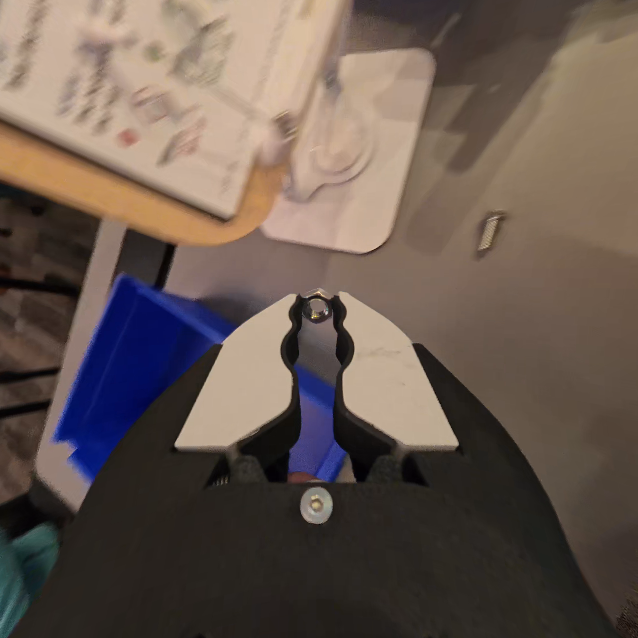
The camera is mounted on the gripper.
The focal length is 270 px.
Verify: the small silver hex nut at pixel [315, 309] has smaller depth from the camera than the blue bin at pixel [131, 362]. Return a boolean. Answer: true
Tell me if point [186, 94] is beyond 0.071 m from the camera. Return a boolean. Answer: true
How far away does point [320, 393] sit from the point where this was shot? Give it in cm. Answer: 25.2
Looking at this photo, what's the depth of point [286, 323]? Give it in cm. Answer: 10.4
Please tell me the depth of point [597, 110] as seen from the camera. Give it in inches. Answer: 9.5
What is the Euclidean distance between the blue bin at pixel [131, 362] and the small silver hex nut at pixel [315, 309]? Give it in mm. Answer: 319
